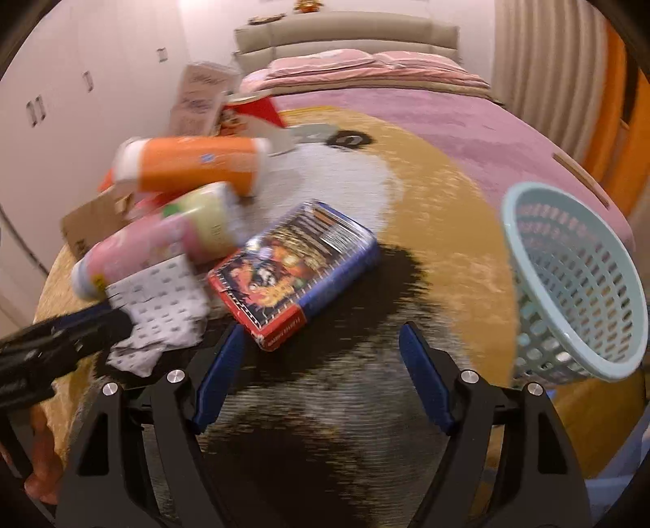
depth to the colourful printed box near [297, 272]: 13.2 centimetres
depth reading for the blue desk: not in view
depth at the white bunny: no white bunny in view
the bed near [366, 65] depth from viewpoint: 117.3 centimetres
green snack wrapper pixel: green snack wrapper not visible
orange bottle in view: true
